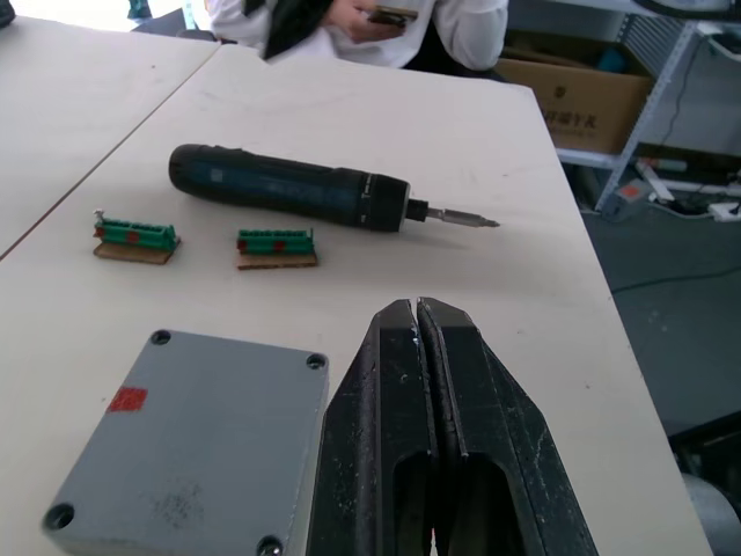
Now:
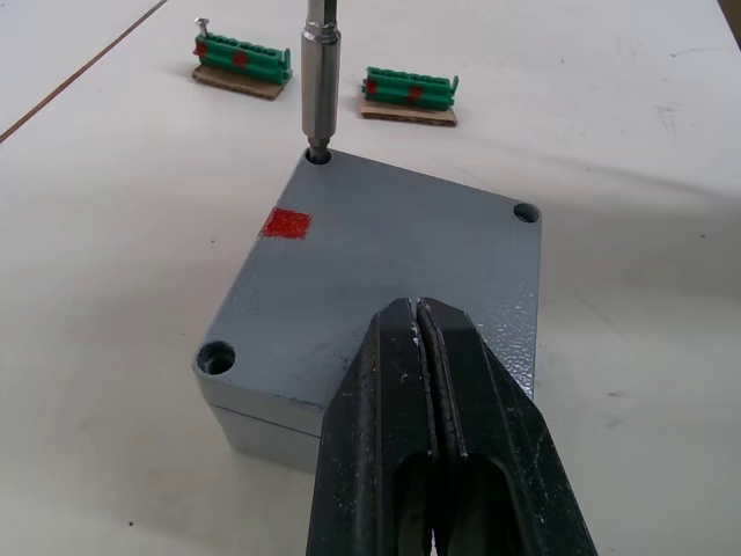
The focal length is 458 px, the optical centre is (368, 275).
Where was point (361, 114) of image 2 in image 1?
[237, 267]
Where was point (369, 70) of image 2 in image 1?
[240, 232]
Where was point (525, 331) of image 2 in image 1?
[295, 460]
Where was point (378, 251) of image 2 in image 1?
[196, 411]
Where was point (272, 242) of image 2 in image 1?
[115, 416]
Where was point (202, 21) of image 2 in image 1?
[98, 213]
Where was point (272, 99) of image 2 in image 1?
[162, 264]
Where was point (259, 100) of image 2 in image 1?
[151, 266]
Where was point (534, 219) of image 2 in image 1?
[321, 365]
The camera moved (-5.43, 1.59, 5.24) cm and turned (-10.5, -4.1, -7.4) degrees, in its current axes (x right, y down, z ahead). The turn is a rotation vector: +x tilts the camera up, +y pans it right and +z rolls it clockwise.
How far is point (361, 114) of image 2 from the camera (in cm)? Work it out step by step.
In image 1: (237, 267)
Lens distortion: small
Corrected for the turn = (237, 267) rotated by (10.5, 4.1, 7.4) degrees = (277, 168)
Parallax in x = 277 - 361 = -84 px
Pixels from centre = 277 - 368 = -91 px
Depth = (focal length × move right - pixels from centre × move ahead) / parallax = (458 × (-5.43) - (-91) × 5.24) / (-84) = (-2486.94 - (-476.84)) / (-84) = -2010.1 / (-84) = 23.9 cm
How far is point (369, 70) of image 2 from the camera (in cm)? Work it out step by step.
In image 1: (240, 232)
Lens distortion: small
Corrected for the turn = (240, 232) rotated by (10.5, 4.1, 7.4) degrees = (283, 132)
Parallax in x = 283 - 369 = -86 px
Pixels from centre = 283 - 368 = -85 px
Depth = (focal length × move right - pixels from centre × move ahead) / parallax = (458 × (-5.43) - (-85) × 5.24) / (-86) = (-2486.94 - (-445.4)) / (-86) = -2041.54 / (-86) = 23.7 cm
